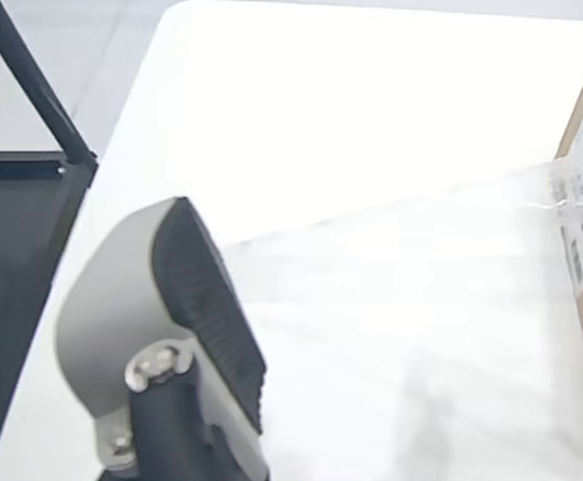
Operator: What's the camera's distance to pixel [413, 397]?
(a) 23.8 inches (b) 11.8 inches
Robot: b
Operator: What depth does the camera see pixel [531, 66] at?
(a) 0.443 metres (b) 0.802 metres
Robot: a
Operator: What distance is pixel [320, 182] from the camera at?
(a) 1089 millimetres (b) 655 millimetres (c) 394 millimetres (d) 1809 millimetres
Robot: c
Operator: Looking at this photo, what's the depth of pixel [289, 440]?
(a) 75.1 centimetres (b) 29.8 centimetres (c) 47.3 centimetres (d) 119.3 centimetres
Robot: b
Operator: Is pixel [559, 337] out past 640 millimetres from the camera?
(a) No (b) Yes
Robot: a
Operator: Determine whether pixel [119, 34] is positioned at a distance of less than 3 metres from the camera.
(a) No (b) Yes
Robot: b
